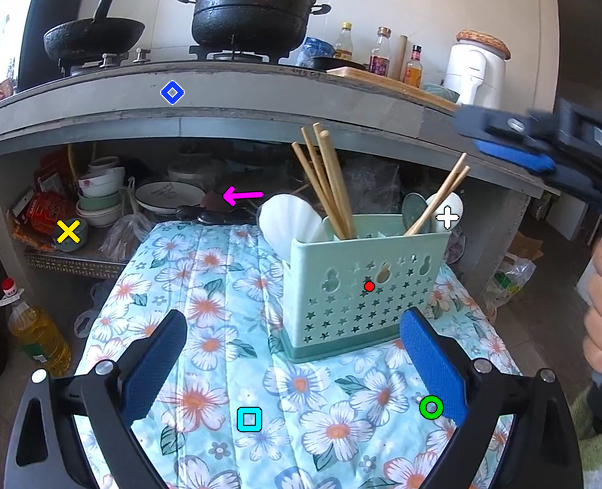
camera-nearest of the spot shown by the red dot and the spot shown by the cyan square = The spot shown by the cyan square
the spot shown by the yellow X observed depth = 51cm
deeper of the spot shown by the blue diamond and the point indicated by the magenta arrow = The point indicated by the magenta arrow
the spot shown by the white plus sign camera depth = 27cm
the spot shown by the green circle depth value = 23cm
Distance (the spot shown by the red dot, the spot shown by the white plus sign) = 12cm
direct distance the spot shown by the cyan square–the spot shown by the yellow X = 67cm
